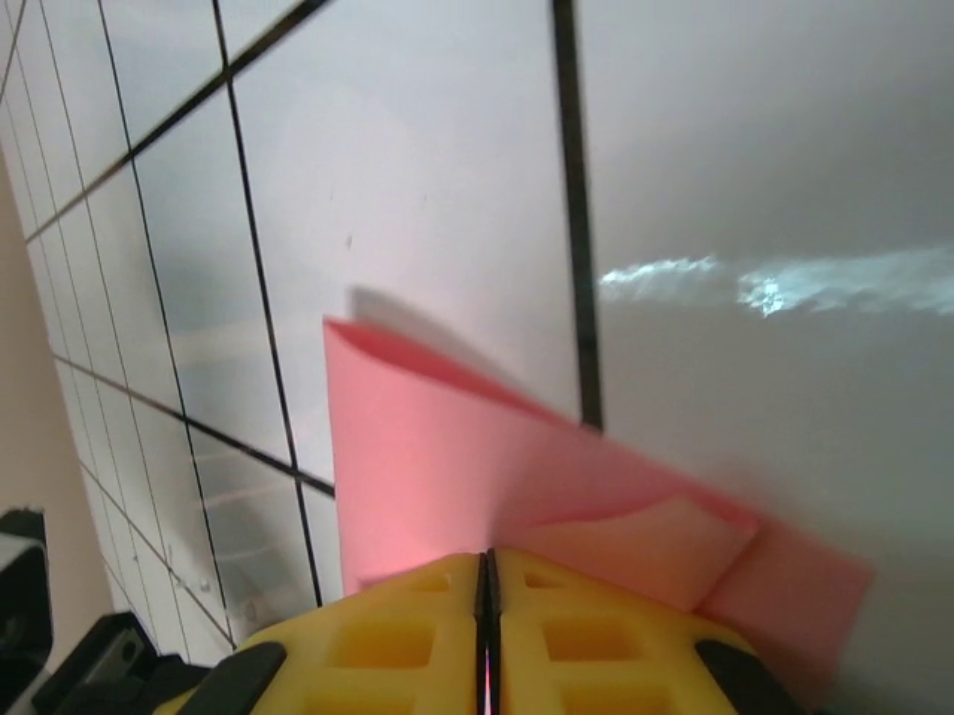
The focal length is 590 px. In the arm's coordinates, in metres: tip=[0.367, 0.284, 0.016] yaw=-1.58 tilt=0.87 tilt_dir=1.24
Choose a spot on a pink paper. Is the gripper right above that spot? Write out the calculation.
Pink paper: at (447, 462)
Spot straight below the gripper: (510, 569)
Error right in the image: about -0.012 m
Error up in the image: about 0.016 m
Image right, in the arm's axes = (cos(yaw), sin(yaw)) = (cos(-1.58), sin(-1.58)) = (-0.009, -1.000)
Image up, in the arm's axes = (-sin(yaw), cos(yaw)) = (1.000, -0.009)
Move = error right * image right + error up * image up = -0.012 * (-0.009, -1.000) + 0.016 * (1.000, -0.009) = (0.016, 0.012) m
Target = tip + move = (0.367, 0.284) + (0.016, 0.012) = (0.383, 0.296) m
Length of the move = sqrt(0.016^2 + 0.012^2) = 0.02000 m
Lined up (within 0.02 m)? 0.02000 >= 0.02, so no
